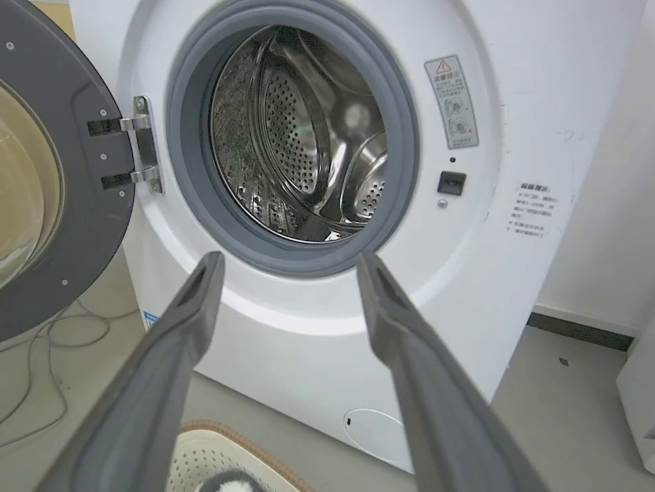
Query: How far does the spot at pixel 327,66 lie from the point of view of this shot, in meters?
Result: Around 0.664 m.
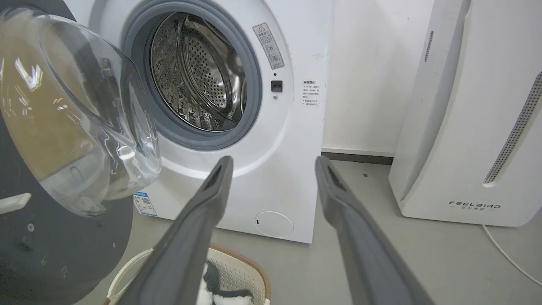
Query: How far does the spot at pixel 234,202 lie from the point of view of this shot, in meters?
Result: Around 0.585 m.
